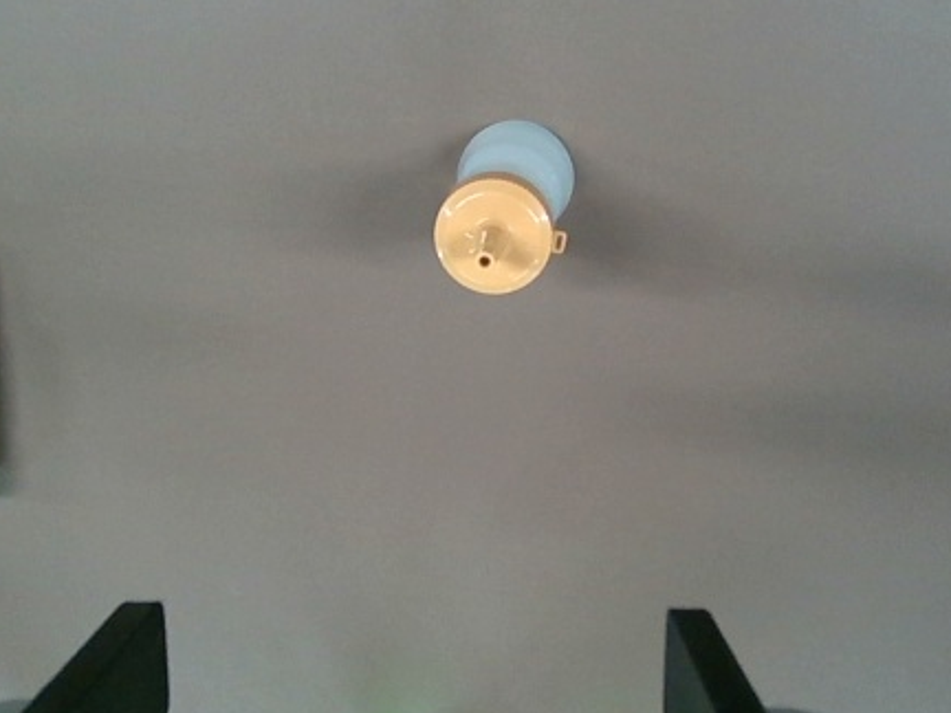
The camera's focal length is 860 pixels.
Input: To grab the sauce at (x=503, y=223), do I steer left or right?
Output: Right.
Input: if the hand moves 13 cm straight ahead, does it still fall short of the sauce at (x=503, y=223)
Answer yes or no.
Output: Yes.
Input: Need the vertical delta between the gripper's pointing axis and the sauce at (x=503, y=223) in end-effector coordinates. Use cm.
Output: Up 7.5 cm.
